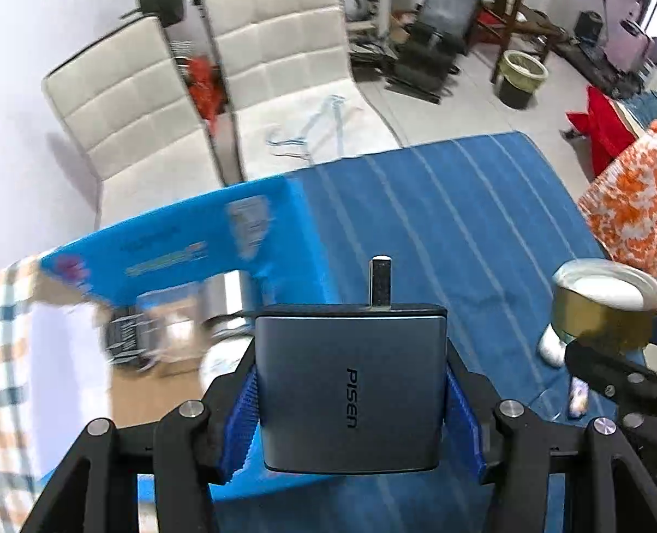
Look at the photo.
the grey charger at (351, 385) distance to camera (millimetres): 93
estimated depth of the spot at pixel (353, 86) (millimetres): 951
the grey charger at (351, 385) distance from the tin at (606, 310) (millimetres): 117
